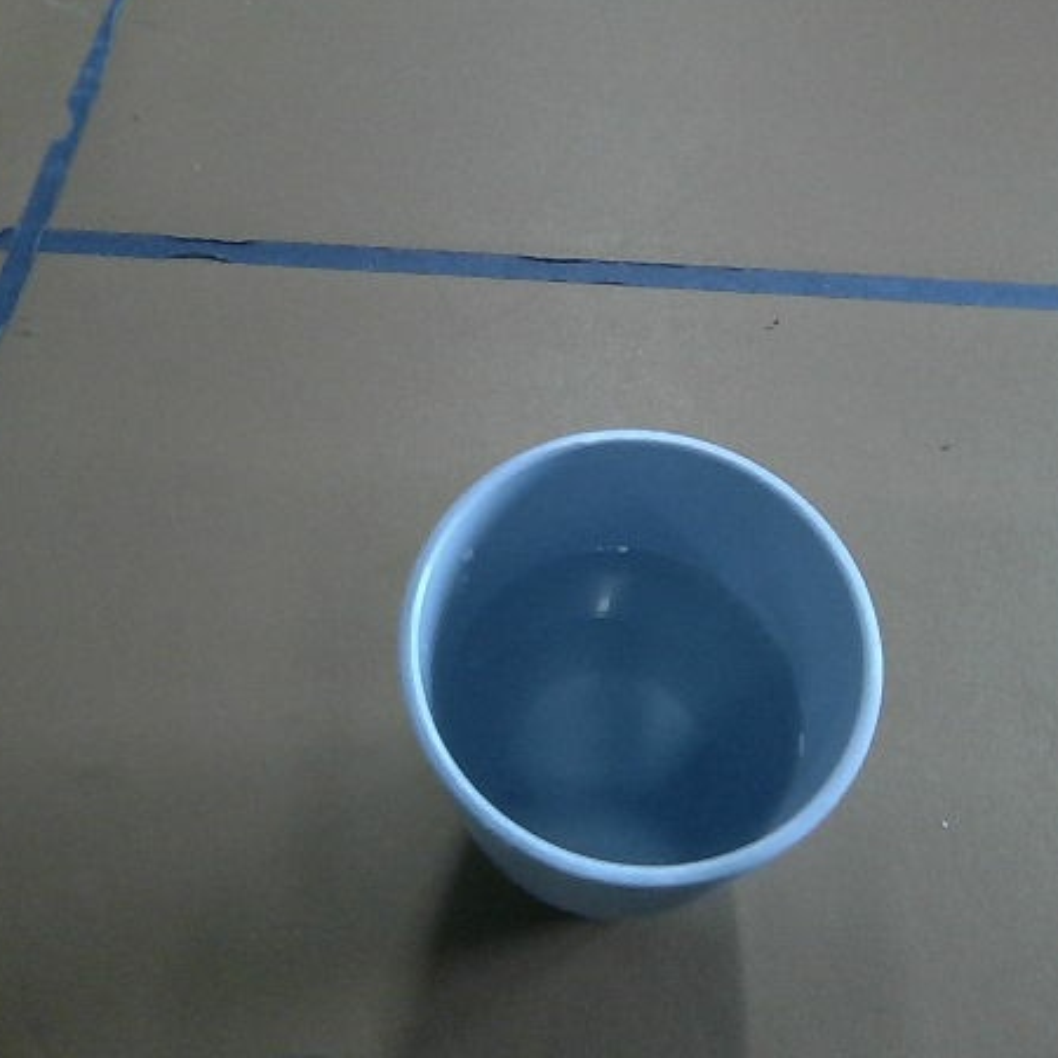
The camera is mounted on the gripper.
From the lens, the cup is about 0.256 m away.
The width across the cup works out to 0.077 m.
